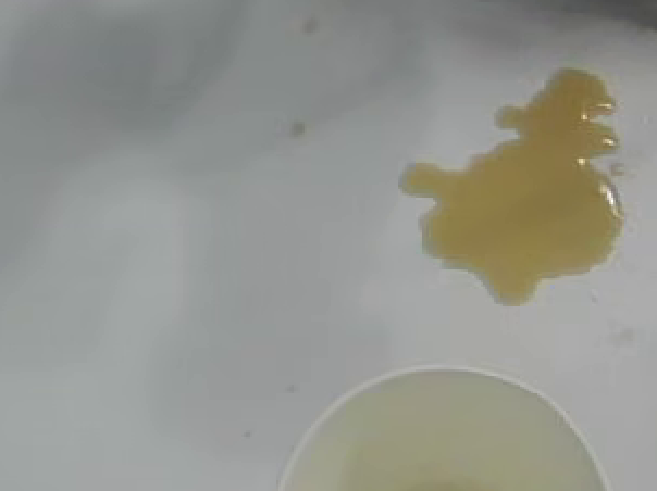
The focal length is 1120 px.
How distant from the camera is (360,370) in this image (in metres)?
0.32

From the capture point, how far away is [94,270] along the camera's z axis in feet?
1.11

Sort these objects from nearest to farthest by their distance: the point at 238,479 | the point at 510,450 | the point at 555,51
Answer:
1. the point at 510,450
2. the point at 238,479
3. the point at 555,51

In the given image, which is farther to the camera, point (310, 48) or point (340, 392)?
point (310, 48)

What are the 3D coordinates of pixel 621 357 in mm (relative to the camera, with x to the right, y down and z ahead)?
(83, 31, 312)

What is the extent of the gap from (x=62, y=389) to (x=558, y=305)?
0.486 ft

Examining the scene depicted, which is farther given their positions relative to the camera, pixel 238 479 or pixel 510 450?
pixel 238 479

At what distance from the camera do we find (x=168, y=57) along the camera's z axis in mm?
366

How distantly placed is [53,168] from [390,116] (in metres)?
0.11

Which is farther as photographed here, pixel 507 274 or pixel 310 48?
pixel 310 48

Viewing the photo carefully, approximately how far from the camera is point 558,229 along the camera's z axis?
32.8 cm

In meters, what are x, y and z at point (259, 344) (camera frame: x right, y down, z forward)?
(-0.021, 0.029, 0.324)

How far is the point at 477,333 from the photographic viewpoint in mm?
319

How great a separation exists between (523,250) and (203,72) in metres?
0.12

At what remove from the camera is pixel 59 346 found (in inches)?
12.99

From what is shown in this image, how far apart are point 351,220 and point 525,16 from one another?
0.309 feet

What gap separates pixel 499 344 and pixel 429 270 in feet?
0.10

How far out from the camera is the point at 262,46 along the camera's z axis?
0.36m

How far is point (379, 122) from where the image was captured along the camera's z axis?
34.8cm

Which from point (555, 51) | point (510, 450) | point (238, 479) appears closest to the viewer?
point (510, 450)

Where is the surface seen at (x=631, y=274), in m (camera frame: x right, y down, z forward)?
(0.089, 0.008, 0.321)

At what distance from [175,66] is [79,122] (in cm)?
3.8

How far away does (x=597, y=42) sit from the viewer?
0.35 m
